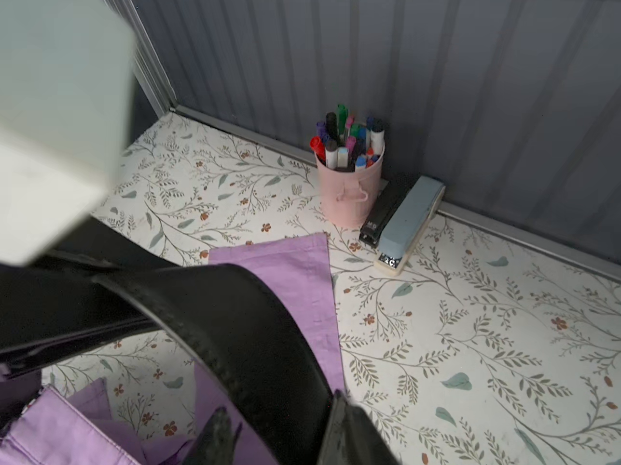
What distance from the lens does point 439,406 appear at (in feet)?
1.218

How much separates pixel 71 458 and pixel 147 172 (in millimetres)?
511

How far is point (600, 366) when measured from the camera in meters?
0.379

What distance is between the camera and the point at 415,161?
51.6cm

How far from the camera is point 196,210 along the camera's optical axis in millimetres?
568

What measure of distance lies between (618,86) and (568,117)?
0.146 ft

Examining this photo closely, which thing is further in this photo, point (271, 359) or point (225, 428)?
point (271, 359)

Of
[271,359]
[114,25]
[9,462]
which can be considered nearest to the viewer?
[114,25]

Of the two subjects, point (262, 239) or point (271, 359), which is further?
point (262, 239)

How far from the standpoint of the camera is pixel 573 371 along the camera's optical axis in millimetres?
379

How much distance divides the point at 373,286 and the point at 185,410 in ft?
0.945

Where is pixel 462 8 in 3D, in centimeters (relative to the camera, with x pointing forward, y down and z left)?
(34.7, -21.3, -15.4)

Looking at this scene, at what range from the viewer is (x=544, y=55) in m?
0.340

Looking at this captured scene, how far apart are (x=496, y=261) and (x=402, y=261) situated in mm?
126

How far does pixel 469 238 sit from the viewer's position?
480 millimetres

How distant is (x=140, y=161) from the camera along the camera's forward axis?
0.659 m

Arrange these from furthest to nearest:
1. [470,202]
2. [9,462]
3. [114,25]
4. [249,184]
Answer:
1. [249,184]
2. [470,202]
3. [9,462]
4. [114,25]

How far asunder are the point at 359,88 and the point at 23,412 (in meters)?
0.499

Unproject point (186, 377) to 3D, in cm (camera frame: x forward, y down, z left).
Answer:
(41.5, 17.8, 16.5)

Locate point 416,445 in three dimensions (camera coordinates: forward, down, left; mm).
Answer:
(355, 215, -114)

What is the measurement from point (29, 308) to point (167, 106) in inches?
31.18

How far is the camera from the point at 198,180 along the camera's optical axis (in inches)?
23.92

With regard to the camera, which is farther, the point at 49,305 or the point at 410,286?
the point at 410,286
